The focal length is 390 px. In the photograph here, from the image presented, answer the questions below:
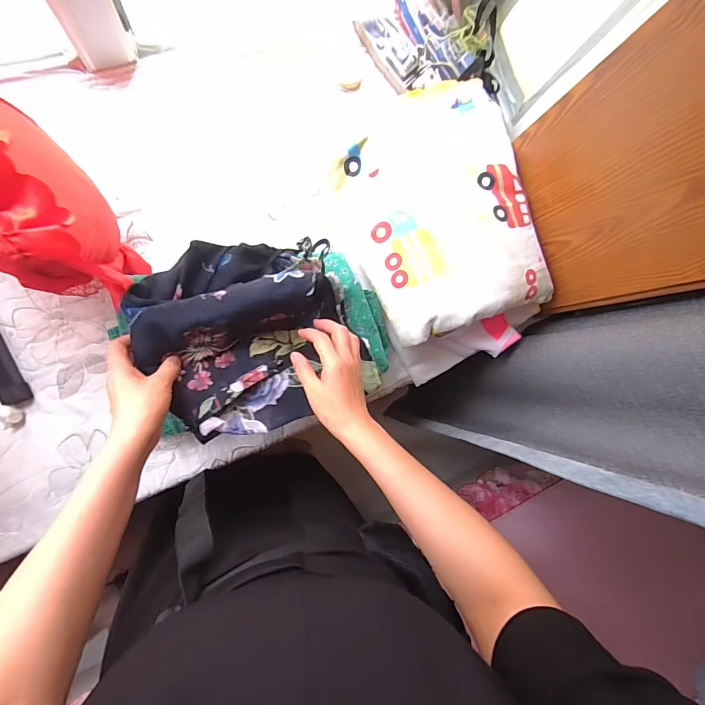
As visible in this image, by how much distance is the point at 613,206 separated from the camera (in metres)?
0.525

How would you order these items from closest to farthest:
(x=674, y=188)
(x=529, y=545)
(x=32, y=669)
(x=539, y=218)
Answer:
(x=32, y=669) → (x=674, y=188) → (x=539, y=218) → (x=529, y=545)

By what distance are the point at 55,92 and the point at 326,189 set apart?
15.79 inches

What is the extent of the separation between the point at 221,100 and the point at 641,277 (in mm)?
671

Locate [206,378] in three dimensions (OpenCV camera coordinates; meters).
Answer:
(-0.175, 0.031, 0.474)

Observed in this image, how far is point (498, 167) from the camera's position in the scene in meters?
0.628

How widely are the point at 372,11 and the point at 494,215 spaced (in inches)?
15.87

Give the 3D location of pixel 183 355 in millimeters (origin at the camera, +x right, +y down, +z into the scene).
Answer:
(-208, 4, 484)

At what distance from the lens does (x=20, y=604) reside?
0.296 m

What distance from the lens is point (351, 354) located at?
18.51 inches

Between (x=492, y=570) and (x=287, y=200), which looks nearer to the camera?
(x=492, y=570)

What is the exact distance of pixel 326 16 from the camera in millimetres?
645

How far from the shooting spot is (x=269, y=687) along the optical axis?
0.182 meters

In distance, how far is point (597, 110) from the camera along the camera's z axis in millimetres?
494

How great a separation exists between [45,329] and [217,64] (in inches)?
18.86

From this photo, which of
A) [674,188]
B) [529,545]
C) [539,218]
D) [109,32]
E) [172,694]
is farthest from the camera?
[529,545]

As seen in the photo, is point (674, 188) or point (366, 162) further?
point (366, 162)

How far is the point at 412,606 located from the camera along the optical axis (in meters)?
0.249

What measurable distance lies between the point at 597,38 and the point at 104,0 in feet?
2.059

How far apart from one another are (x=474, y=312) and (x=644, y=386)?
8.72 inches

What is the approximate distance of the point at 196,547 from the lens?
0.365 m

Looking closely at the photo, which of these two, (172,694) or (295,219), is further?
(295,219)

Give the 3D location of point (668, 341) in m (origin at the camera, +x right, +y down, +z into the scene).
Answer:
(0.349, -0.012, 0.435)
